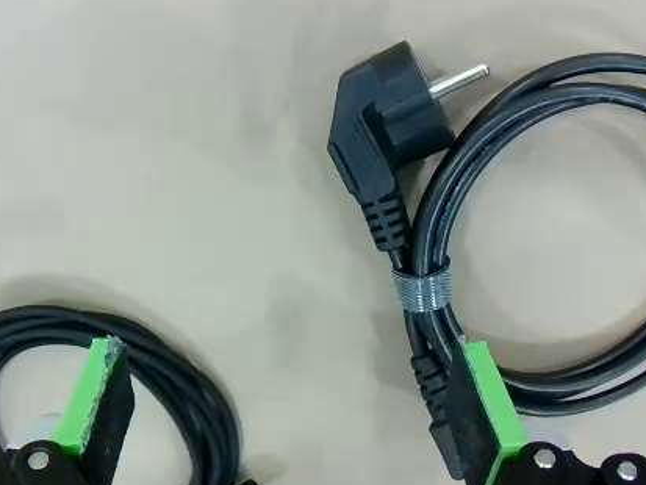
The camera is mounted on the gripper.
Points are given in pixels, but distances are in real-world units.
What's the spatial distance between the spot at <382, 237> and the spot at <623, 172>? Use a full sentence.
The distance of the spot at <382, 237> from the spot at <623, 172> is about 10.3 cm.

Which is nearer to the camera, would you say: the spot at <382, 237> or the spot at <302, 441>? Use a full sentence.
Weighing the spot at <382, 237> against the spot at <302, 441> for camera distance, the nearer is the spot at <382, 237>.

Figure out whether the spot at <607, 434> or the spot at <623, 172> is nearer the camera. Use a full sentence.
When the spot at <623, 172> and the spot at <607, 434> are compared by distance to the camera, the closer is the spot at <623, 172>.

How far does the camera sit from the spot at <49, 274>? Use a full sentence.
From where the picture was taken, the spot at <49, 274> is about 21.2 cm away.

